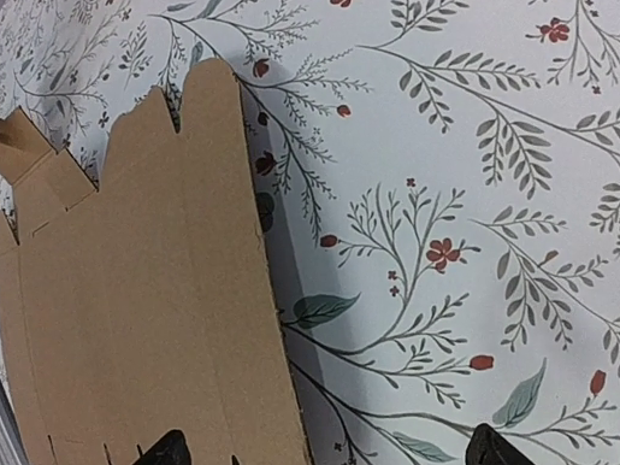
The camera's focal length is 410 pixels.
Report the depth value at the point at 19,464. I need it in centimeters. 32.2 centimeters
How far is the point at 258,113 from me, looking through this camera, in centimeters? 20.8 centimeters
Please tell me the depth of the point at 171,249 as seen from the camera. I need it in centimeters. 21.4 centimeters
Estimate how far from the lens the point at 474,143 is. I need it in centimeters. 15.9 centimeters
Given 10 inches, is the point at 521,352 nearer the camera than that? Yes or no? yes
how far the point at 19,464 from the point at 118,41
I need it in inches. 17.2 inches
